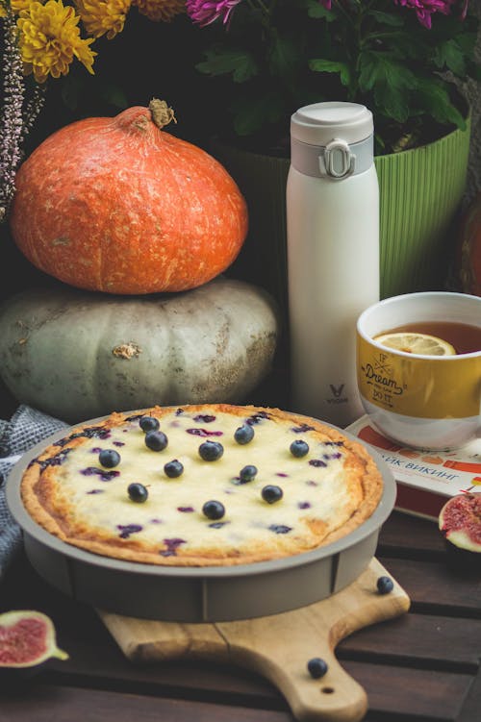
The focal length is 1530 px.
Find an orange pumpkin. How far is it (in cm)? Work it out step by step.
Location: (126, 206)
Edge pixels: (16, 192), (245, 223)
Span in pixels = √((245 - 16)² + (223 - 192)²) = 231 px
True span ≈ 19.4 cm
Depth = focal length × true span / span in pixels = 1530 × 19.4 / 231 = 128.5 cm
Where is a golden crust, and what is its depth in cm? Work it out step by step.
Location: (215, 551)
Edge pixels: (24, 499), (379, 493)
Span in pixels = √((379 - 24)² + (499 - 493)²) = 355 px
True span ≈ 25.1 cm
Depth = focal length × true span / span in pixels = 1530 × 25.1 / 355 = 108.2 cm
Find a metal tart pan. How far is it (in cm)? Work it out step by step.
Location: (196, 582)
Edge pixels: (29, 559), (361, 570)
Span in pixels = √((361 - 29)² + (570 - 559)²) = 332 px
True span ≈ 22.7 cm
Depth = focal length × true span / span in pixels = 1530 × 22.7 / 332 = 104.6 cm
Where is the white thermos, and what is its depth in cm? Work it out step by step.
Location: (330, 255)
Edge pixels: (324, 419), (336, 102)
Span in pixels = √((336 - 324)² + (419 - 102)²) = 317 px
True span ≈ 26.8 cm
Depth = focal length × true span / span in pixels = 1530 × 26.8 / 317 = 129.4 cm
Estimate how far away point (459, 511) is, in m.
1.15
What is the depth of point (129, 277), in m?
1.28
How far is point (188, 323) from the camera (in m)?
1.30
